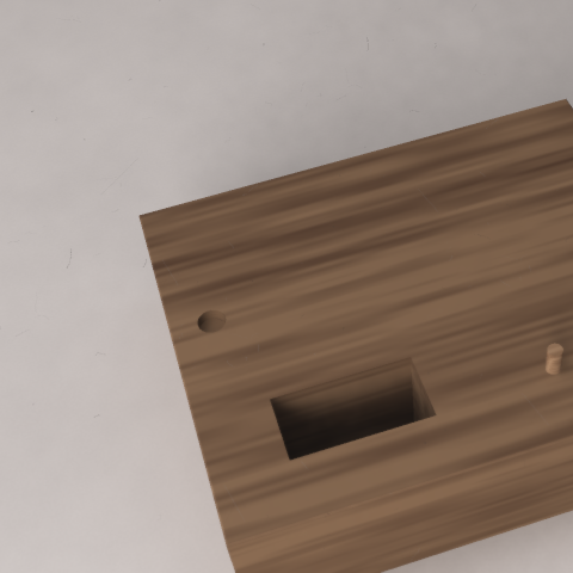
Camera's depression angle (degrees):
50
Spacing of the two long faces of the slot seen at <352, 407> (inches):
0.8
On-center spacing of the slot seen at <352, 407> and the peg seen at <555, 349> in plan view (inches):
2.2
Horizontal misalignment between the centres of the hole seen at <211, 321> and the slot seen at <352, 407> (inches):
2.0
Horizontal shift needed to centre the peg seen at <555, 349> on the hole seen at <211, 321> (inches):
3.9
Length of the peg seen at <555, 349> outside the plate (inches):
0.3
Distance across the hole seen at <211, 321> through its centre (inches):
0.3
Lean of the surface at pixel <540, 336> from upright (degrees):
90
